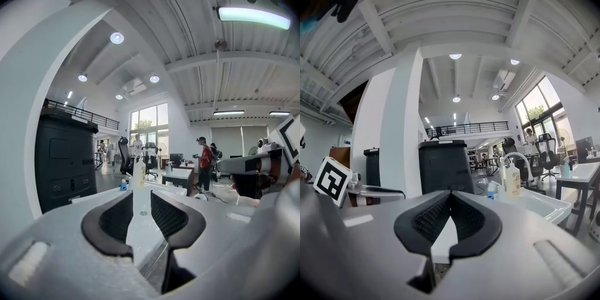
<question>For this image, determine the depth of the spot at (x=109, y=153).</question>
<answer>Roughly 16.3 ft.</answer>
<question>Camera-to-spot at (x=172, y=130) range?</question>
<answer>Roughly 15.9 ft.</answer>
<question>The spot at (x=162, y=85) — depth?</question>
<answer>Roughly 14.8 ft.</answer>
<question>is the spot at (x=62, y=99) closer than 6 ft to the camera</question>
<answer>No.</answer>
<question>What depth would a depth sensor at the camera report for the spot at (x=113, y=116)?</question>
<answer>Roughly 21.3 ft.</answer>
